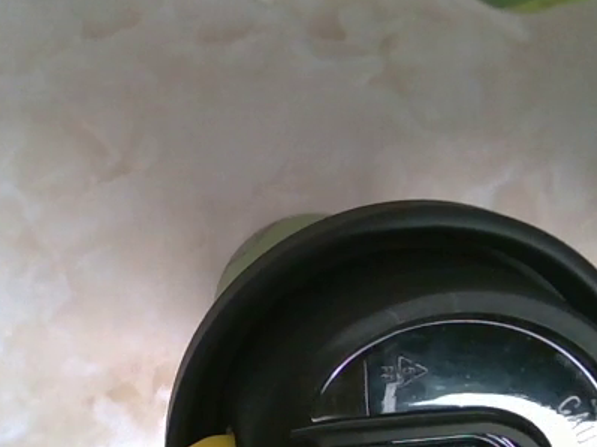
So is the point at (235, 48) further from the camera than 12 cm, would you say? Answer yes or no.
yes
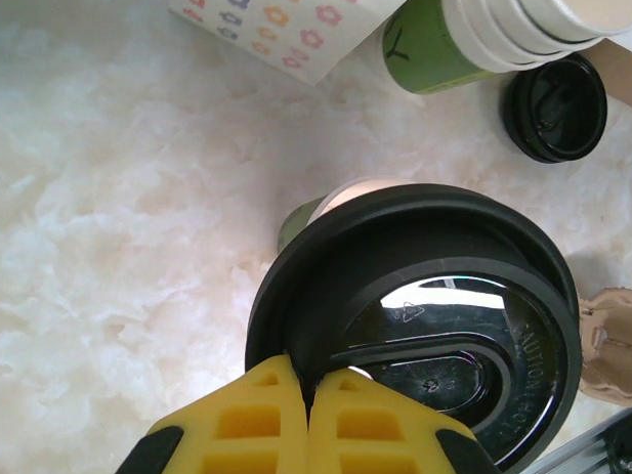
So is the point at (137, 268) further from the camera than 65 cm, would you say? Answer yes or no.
no
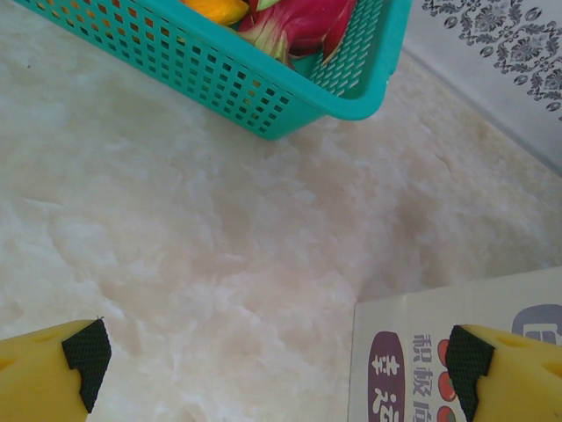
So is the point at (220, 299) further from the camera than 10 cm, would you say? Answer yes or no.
yes
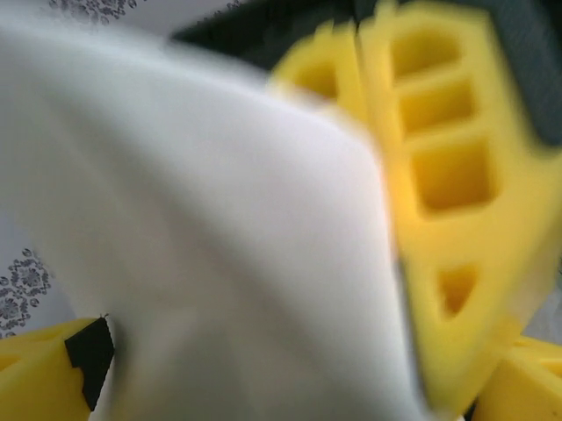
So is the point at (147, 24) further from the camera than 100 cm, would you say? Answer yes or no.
no
